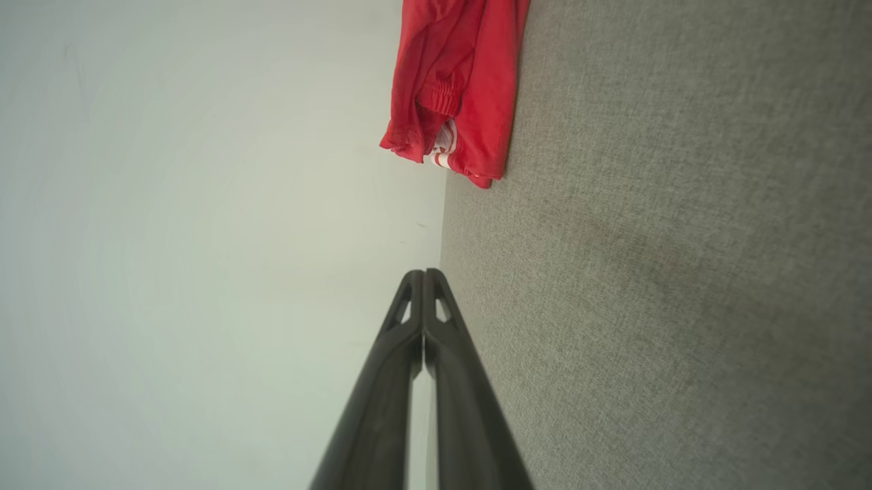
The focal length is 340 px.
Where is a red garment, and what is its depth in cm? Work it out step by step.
Pixel: (452, 96)
Opposite edges: (393, 76), (514, 95)
Size in pixels = √((514 − 393)² + (95 − 76)²) = 122 px
Physical size ≈ 7.2 cm
Depth = focal length × physical size / size in pixels = 340 × 7.2 / 122 = 20.1 cm
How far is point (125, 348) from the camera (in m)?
0.557
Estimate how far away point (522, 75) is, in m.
0.190
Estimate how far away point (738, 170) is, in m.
0.092
